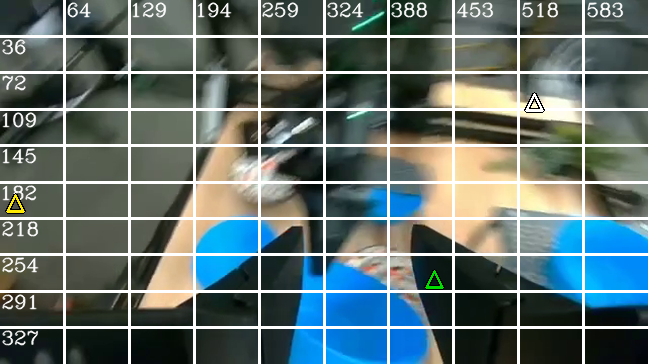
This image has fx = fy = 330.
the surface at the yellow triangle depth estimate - 1.3 m
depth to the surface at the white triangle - 0.8 m
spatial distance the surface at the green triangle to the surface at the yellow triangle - 1.7 m
